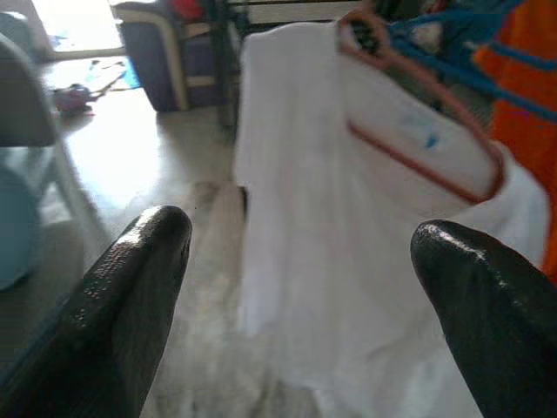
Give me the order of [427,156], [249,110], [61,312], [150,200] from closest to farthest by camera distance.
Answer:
[61,312], [427,156], [249,110], [150,200]

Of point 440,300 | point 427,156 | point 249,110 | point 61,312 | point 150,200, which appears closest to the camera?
point 61,312

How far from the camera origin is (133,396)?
71 mm

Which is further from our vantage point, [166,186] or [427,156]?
[166,186]

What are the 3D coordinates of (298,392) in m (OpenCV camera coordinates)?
(0.041, 0.400, 0.775)

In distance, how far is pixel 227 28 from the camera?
0.91m

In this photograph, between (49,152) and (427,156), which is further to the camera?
(49,152)

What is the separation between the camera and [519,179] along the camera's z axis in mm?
264

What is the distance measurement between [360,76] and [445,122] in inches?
3.51

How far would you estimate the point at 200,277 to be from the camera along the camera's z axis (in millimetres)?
982

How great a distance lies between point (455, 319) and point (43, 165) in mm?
610

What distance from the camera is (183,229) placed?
3.80 inches

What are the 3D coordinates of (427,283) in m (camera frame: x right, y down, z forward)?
(0.039, 0.020, 0.094)

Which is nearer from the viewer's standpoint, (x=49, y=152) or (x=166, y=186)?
(x=49, y=152)

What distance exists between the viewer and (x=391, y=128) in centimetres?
32.5

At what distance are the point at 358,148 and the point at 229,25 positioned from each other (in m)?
0.72

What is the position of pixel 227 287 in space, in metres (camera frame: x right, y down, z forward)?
(-0.143, 0.211, 0.959)

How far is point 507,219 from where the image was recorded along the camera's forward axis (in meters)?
0.27

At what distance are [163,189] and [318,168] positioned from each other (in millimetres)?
967

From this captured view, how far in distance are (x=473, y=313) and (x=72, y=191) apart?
1.864 ft

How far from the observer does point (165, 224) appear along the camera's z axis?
0.09 m

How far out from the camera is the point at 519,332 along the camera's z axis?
61 millimetres

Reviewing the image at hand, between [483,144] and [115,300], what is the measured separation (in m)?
0.29
